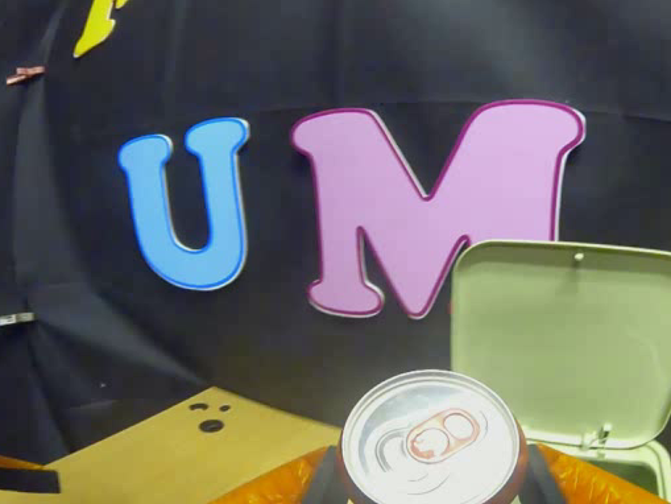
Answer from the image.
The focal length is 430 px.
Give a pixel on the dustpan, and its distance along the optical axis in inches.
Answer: I don't see any dustpan in this image.
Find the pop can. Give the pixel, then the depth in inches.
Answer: column 434, row 453, 4.5in
